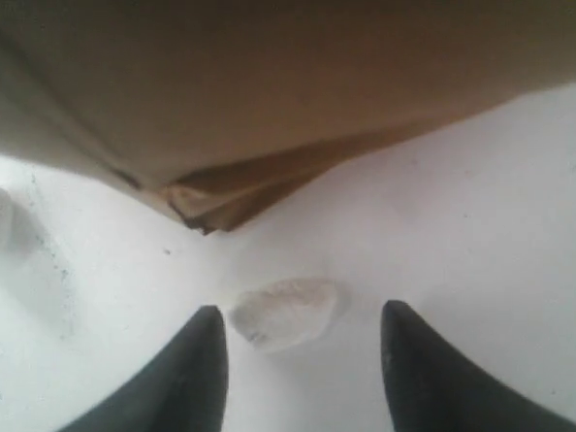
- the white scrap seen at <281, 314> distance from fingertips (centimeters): 2
